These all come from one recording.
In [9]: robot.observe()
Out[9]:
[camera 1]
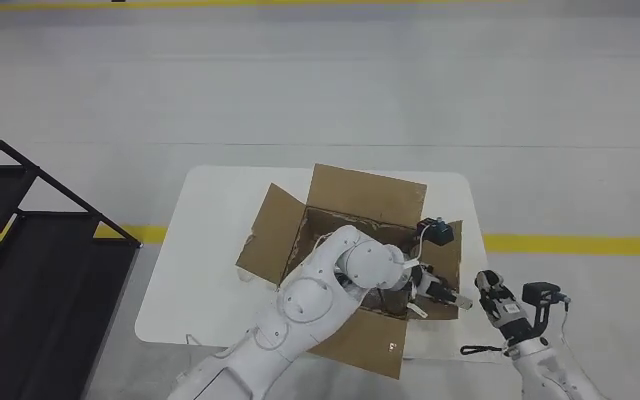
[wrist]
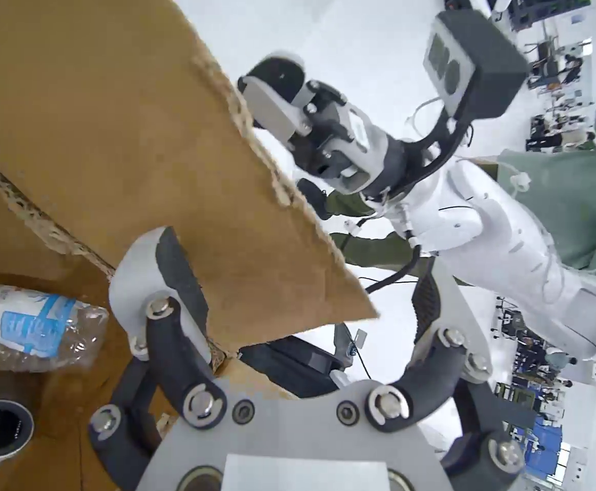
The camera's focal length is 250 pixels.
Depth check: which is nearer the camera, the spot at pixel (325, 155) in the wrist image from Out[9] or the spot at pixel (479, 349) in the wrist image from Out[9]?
the spot at pixel (479, 349) in the wrist image from Out[9]
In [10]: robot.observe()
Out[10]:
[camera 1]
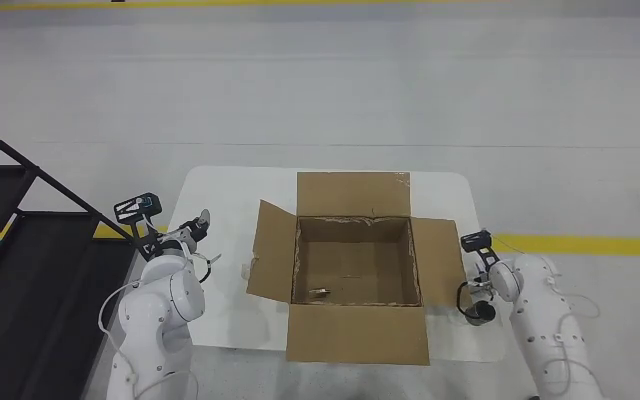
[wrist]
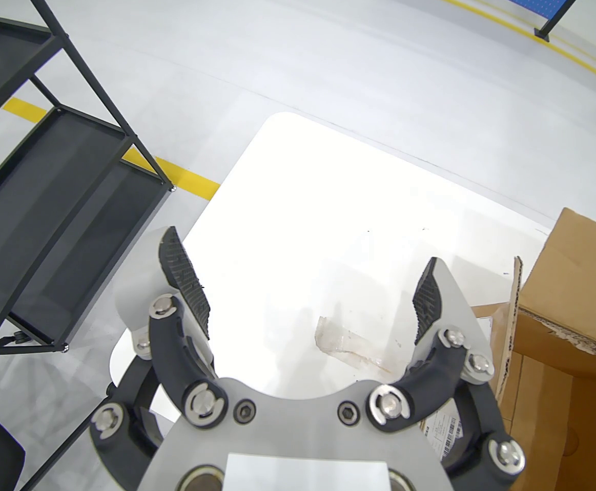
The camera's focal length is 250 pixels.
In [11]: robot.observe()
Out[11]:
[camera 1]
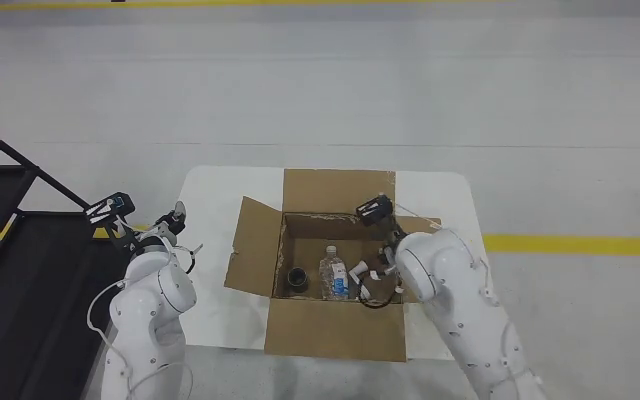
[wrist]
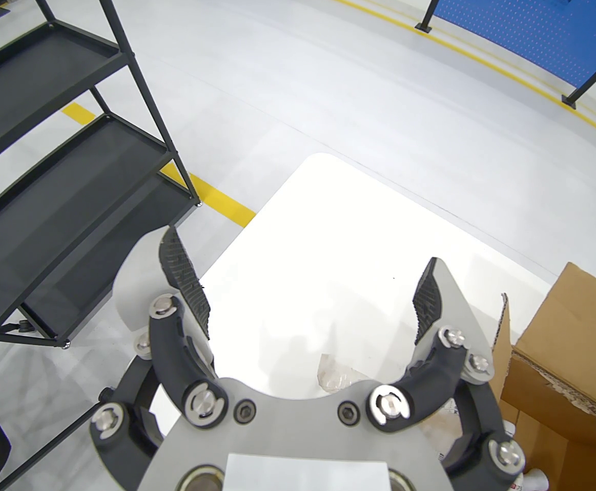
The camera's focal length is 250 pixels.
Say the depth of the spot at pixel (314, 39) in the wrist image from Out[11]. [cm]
approx. 178.1 cm
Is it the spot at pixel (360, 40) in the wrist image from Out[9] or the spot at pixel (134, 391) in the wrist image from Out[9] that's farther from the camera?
the spot at pixel (360, 40) in the wrist image from Out[9]
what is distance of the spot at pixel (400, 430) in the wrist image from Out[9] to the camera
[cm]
approx. 5.5 cm
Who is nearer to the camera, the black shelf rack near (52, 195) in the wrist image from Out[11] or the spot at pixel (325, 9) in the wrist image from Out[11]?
the black shelf rack near (52, 195) in the wrist image from Out[11]
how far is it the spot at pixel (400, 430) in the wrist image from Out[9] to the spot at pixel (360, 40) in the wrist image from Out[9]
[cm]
approx. 197.8 cm
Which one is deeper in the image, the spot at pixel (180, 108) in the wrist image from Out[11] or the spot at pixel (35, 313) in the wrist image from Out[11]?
the spot at pixel (180, 108) in the wrist image from Out[11]
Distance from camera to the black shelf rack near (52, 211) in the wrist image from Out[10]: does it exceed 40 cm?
yes
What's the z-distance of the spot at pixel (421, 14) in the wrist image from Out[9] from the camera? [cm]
approx. 196.4 cm
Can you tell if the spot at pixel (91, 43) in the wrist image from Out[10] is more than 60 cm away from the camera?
yes
